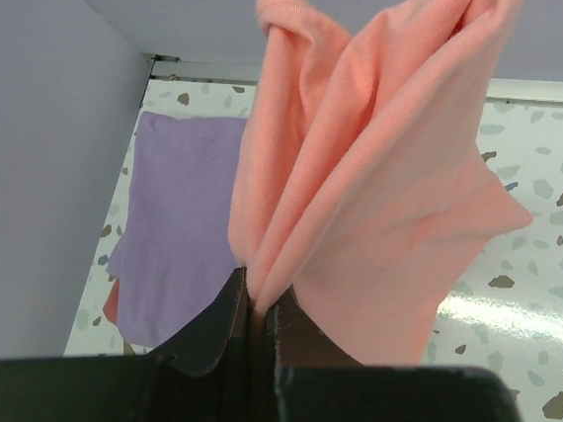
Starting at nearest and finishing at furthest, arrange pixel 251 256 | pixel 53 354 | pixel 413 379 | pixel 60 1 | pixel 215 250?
pixel 413 379, pixel 251 256, pixel 215 250, pixel 60 1, pixel 53 354

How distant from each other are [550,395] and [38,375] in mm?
376

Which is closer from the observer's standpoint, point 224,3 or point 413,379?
point 413,379

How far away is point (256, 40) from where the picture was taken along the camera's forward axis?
41.5 cm

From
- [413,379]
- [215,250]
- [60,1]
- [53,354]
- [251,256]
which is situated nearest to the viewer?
[413,379]

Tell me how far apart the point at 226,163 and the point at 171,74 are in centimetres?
21.0

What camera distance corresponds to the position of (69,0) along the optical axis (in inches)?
16.14

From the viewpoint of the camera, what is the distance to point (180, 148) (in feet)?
1.26

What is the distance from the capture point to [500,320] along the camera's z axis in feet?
1.05

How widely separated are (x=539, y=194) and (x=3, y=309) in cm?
53.7

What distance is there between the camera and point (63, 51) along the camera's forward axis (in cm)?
41.5

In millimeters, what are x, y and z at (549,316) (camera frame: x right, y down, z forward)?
(219, 86, 309)

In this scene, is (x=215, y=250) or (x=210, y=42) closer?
(x=215, y=250)

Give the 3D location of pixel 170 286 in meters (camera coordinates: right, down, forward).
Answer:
(-0.104, 0.071, 0.361)

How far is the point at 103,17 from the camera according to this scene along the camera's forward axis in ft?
1.48

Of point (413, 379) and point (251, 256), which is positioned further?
point (251, 256)

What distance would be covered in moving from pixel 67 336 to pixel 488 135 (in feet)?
1.66

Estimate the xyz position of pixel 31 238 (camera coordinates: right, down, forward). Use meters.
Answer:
(-0.273, 0.030, 0.417)

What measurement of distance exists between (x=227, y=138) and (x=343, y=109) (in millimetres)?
262

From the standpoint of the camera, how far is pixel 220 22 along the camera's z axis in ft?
1.31

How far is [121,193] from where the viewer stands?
1.543ft

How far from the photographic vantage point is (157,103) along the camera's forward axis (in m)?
0.48
